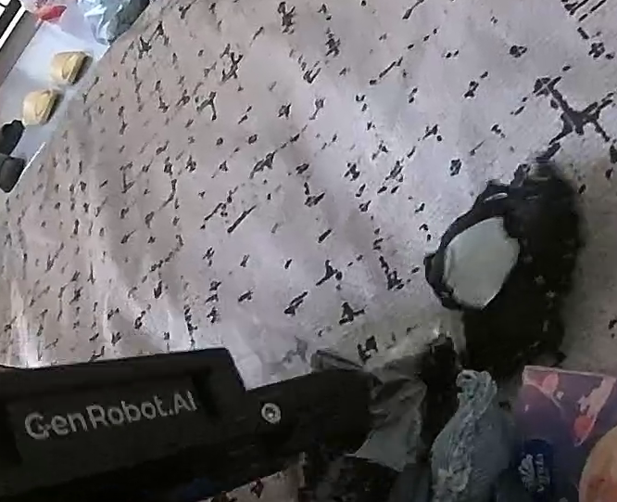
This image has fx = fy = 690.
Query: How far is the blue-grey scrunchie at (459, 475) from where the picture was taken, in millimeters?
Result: Its depth is about 125 millimeters.
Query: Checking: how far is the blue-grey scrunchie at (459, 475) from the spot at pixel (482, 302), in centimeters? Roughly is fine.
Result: Straight line: 7 centimeters.
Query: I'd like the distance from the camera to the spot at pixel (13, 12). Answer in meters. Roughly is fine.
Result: I'd estimate 3.00 meters.
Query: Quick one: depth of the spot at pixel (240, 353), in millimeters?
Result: Its depth is about 288 millimeters.
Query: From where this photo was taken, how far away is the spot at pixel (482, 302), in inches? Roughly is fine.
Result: Roughly 8 inches from the viewpoint.
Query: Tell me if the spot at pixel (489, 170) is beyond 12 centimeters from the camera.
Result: yes
